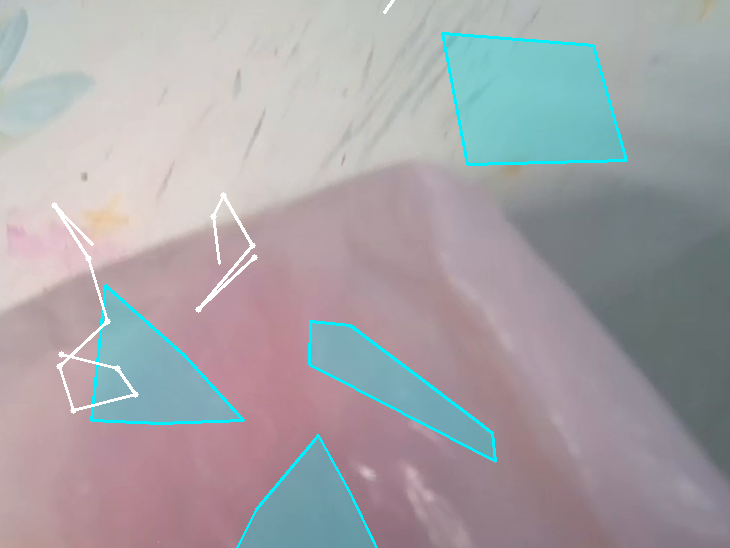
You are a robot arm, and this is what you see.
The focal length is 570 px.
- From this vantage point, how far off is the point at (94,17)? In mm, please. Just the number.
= 281
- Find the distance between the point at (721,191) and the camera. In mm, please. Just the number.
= 160
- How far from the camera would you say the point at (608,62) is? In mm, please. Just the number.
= 189
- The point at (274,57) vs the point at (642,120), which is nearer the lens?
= point at (642,120)
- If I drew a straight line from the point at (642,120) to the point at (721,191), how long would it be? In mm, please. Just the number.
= 28
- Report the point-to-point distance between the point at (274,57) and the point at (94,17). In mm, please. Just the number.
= 118
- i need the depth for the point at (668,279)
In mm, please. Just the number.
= 150
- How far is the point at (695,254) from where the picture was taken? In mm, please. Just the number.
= 152
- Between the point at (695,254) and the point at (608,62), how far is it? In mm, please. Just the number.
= 64
